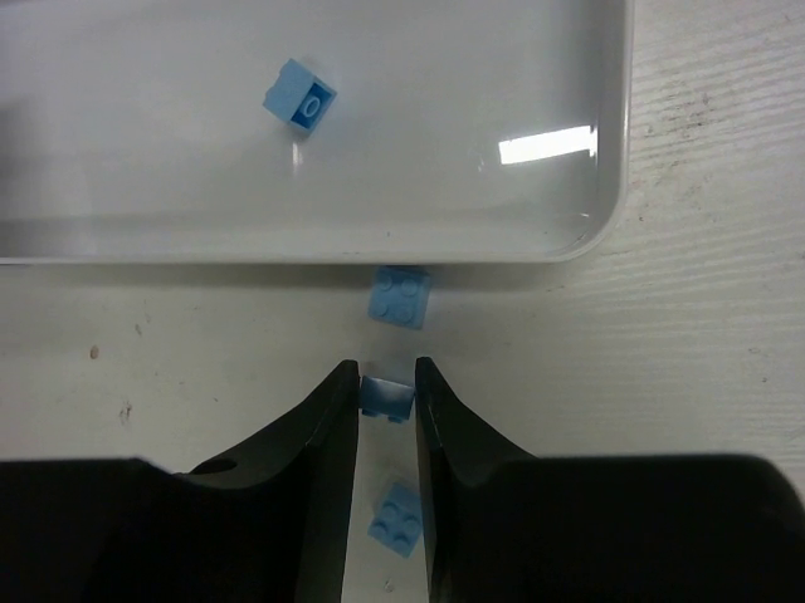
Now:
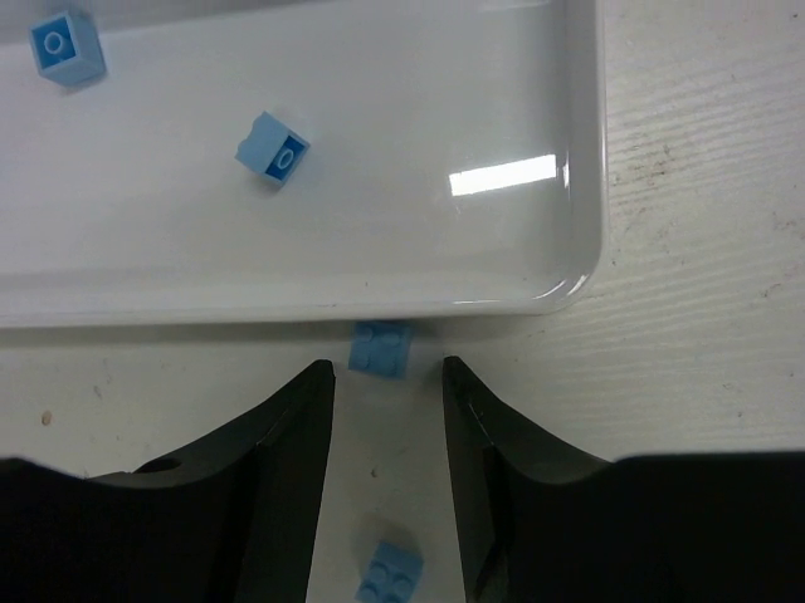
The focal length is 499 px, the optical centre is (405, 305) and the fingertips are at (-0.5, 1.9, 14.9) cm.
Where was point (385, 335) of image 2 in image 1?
[404, 284]
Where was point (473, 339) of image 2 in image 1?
[493, 291]
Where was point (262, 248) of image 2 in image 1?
[288, 194]
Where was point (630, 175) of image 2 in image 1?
[664, 126]
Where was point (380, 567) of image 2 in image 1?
[391, 506]
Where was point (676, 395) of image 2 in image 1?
[697, 356]
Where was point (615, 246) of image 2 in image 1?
[644, 202]
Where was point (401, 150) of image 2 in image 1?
[427, 100]
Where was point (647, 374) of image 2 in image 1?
[668, 335]
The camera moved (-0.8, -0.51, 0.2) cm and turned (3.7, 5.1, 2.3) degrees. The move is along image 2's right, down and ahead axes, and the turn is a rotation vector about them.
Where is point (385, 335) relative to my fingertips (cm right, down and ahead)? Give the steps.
Same point in image 1: (404, 284)
Lens distortion: small
Corrected for the turn = (404, 284) rotated by (-3.7, -5.1, -2.3) degrees = (359, 317)
Parallax in x = 359 − 385 = -26 px
Pixels from centre = 359 − 405 = -46 px
Depth = (focal length × move right − pixels from centre × move ahead) / parallax = (499 × (-0.8) − (-46) × 0.2) / (-26) = (-399.2 − (-9.2)) / (-26) = -390 / (-26) = 15.0 cm
Right of the camera = (x − centre x) × depth / focal length = (385 − 405) × 15.0 / 499 = -0.6 cm
Down from the camera = (y − centre y) × depth / focal length = (335 − 305) × 15.0 / 499 = 0.9 cm
Offset = (right, down, depth) − fingertips = (-0.6, 0.9, 15.0) − (-0.5, 1.9, 14.9) = (-0.1, -1.0, 0.1) cm
Between the fingers? maybe
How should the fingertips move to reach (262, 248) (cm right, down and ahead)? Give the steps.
Same point in image 1: (288, 194)
Lens distortion: small
Corrected for the turn = (288, 194) rotated by (-3.7, -5.1, -2.3) degrees = (238, 231)
Parallax in x = 238 − 262 = -24 px
Pixels from centre = 238 − 405 = -167 px
Depth = (focal length × move right − pixels from centre × move ahead) / parallax = (499 × (-0.8) − (-167) × 0.2) / (-24) = (-399.2 − (-33.4)) / (-24) = -365.8 / (-24) = 15.2 cm
Right of the camera = (x − centre x) × depth / focal length = (262 − 405) × 15.2 / 499 = -4.4 cm
Down from the camera = (y − centre y) × depth / focal length = (248 − 305) × 15.2 / 499 = -1.7 cm
Offset = (right, down, depth) − fingertips = (-4.4, -1.7, 15.2) − (-0.5, 1.9, 14.9) = (-3.9, -3.6, 0.3) cm
Between the fingers? no
